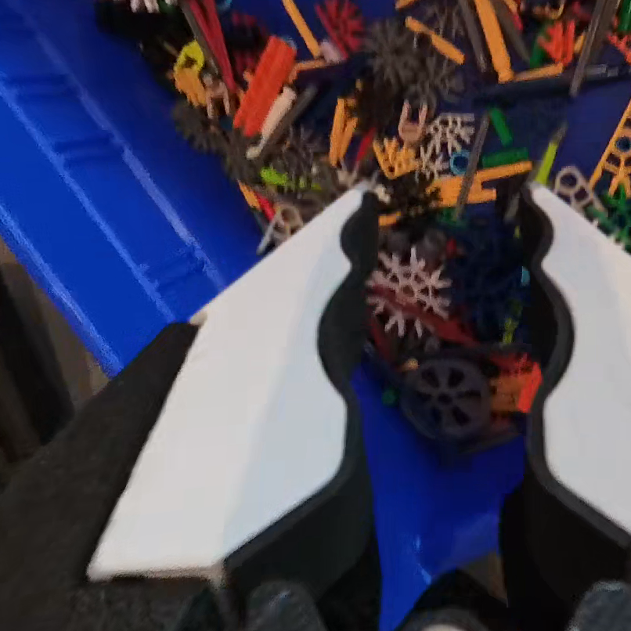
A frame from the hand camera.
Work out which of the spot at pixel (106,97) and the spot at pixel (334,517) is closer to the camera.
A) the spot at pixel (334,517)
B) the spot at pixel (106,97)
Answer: A
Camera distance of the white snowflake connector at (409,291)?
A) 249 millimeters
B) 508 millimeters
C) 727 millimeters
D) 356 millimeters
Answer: A
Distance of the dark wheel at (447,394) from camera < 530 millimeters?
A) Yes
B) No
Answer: A
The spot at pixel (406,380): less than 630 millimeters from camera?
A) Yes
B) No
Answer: A
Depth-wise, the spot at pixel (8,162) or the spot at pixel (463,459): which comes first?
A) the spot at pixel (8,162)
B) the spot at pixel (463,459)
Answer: A
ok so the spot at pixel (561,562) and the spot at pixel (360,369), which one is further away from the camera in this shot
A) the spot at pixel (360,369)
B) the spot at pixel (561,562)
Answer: A
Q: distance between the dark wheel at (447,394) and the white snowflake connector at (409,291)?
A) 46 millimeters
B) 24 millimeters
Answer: A
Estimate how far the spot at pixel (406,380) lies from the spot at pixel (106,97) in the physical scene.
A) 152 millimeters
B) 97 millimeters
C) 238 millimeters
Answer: A
